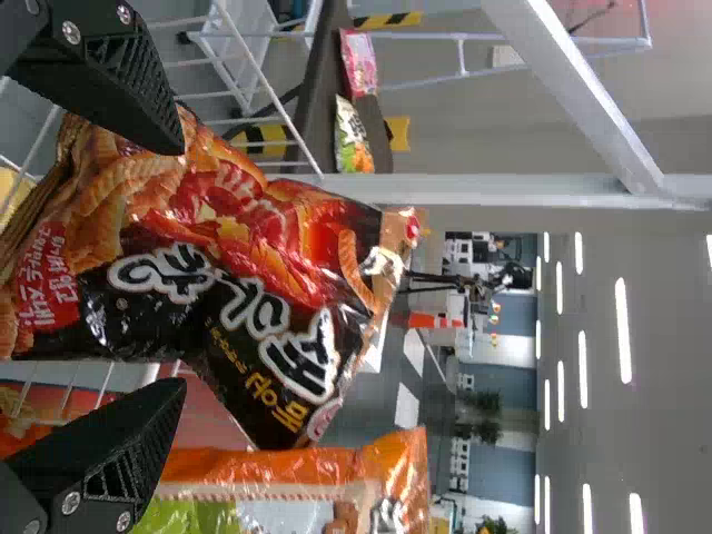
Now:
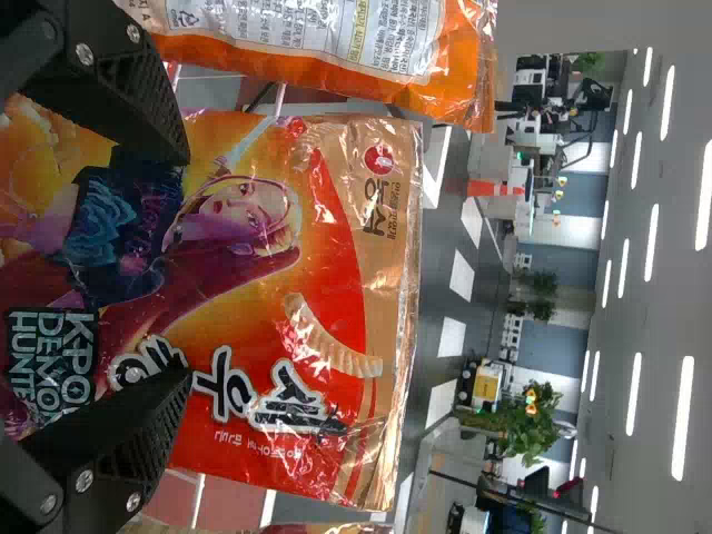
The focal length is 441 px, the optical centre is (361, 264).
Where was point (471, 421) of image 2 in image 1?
out of view
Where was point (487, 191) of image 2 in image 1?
[428, 323]
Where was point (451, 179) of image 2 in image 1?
[392, 311]
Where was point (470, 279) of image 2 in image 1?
[414, 409]
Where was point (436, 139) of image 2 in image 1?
hidden
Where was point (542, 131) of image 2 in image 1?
[475, 260]
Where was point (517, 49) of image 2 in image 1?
[448, 225]
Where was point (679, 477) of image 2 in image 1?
out of view
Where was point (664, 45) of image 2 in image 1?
[571, 231]
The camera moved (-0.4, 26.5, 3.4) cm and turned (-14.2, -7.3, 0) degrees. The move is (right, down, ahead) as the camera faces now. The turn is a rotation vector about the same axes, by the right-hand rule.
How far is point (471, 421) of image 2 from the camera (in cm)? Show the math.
Match in image 1: out of view, so can't triangulate
Estimated depth ≈ 701.3 cm
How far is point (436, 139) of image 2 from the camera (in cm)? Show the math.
Match in image 1: hidden, so can't triangulate
Estimated depth ≈ 213.0 cm
